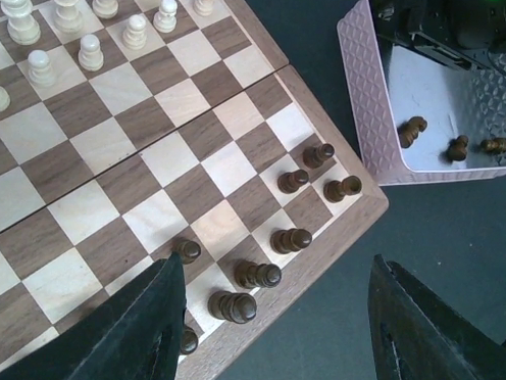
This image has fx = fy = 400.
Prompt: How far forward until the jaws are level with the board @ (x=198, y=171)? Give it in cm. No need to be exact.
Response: Around 17 centimeters.

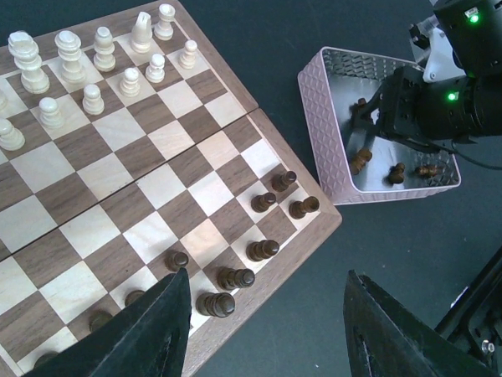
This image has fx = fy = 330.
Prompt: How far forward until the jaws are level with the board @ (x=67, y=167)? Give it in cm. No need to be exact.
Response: Around 15 centimeters.

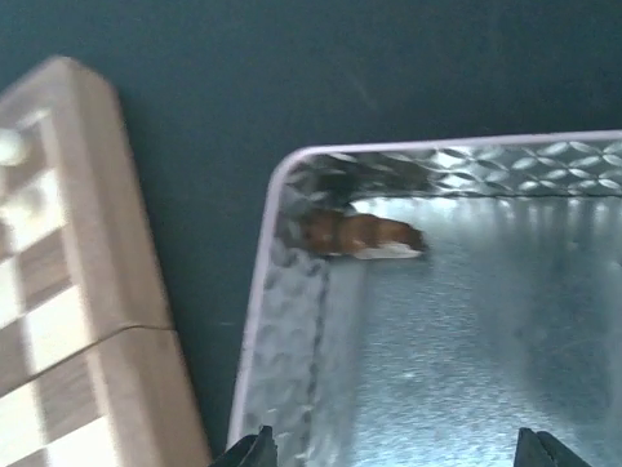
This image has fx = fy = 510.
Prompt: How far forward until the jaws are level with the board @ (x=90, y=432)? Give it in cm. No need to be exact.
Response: Around 7 centimeters.

